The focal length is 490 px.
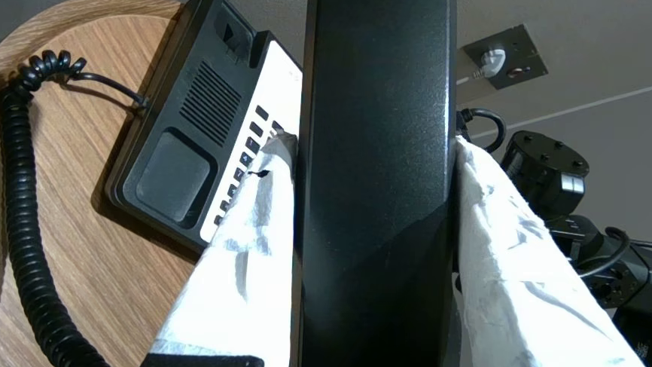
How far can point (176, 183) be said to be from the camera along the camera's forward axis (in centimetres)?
36.1

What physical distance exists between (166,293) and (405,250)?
1.013 ft

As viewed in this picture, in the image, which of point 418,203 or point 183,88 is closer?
point 418,203

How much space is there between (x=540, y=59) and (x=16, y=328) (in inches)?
28.98

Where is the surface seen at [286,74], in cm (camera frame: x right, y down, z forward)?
(-3.6, -10.4, 46.8)

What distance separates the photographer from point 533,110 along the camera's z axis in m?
0.918

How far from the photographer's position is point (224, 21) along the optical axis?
406 millimetres

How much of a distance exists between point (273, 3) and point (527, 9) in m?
0.326

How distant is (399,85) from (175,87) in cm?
29.1

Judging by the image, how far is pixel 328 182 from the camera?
0.332 feet

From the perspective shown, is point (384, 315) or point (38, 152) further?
point (38, 152)

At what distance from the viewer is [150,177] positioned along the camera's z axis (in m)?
0.345

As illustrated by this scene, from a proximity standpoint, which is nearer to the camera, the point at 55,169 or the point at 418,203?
the point at 418,203

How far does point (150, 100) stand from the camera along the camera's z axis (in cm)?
36.5

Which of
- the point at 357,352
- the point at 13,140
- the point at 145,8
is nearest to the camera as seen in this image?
the point at 357,352

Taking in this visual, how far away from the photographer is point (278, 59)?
0.457m

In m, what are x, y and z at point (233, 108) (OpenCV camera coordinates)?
(-0.075, -0.063, 0.406)

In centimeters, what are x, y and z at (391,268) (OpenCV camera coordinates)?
(1.4, 1.7, 10.1)

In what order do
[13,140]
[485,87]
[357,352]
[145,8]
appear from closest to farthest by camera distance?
[357,352], [13,140], [145,8], [485,87]

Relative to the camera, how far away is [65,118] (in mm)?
328

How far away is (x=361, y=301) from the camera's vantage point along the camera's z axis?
0.330 feet

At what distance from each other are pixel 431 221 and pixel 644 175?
873mm

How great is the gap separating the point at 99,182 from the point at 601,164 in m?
0.822
